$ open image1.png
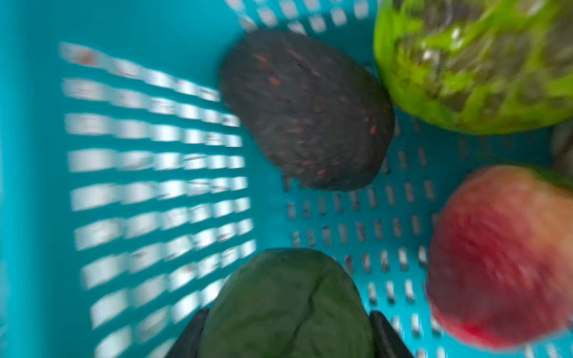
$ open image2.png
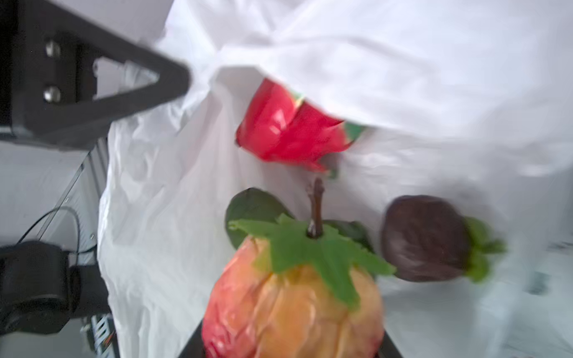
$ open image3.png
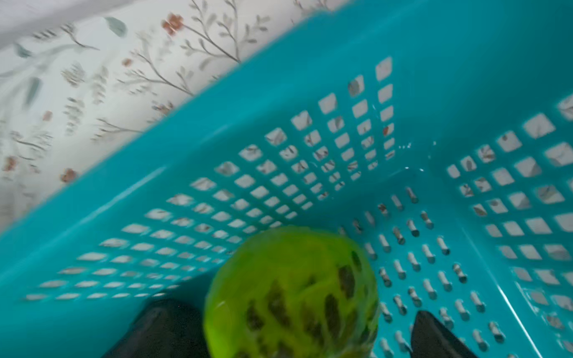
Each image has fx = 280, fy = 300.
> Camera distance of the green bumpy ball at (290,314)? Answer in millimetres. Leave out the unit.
103
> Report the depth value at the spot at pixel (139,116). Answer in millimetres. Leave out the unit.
226
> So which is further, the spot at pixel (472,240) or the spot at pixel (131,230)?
spot at pixel (472,240)
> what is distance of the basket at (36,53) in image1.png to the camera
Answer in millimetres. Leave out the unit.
77
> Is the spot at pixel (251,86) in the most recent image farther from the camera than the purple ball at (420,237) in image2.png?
No.
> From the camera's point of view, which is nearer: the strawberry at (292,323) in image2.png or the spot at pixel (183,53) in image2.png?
strawberry at (292,323) in image2.png
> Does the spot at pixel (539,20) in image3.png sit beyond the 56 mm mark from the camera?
Yes.
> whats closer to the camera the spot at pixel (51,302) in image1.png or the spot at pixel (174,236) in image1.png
spot at pixel (51,302) in image1.png
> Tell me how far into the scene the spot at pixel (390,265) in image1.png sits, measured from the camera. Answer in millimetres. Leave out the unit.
142
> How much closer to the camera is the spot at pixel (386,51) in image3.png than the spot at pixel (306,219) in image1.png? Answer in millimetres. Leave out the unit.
68
